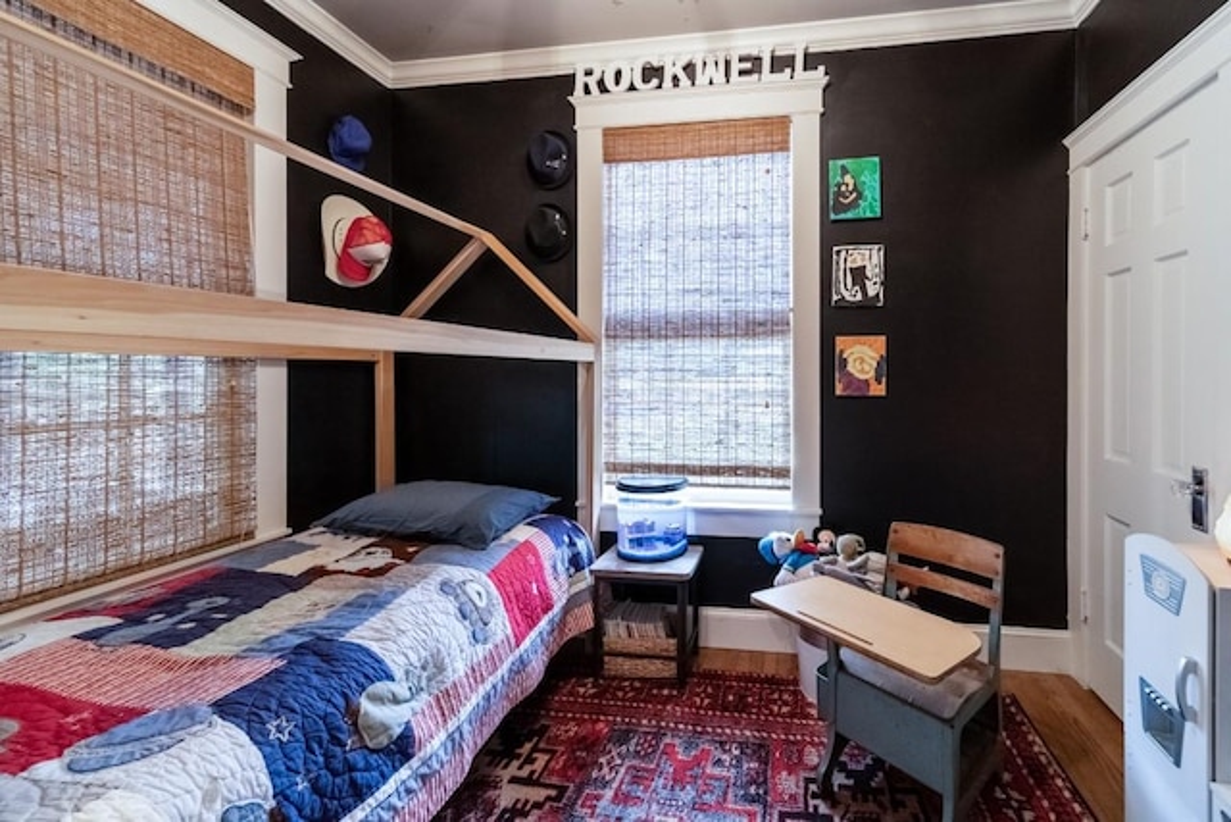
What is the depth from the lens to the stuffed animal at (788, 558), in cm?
266.8
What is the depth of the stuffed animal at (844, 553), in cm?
262.9
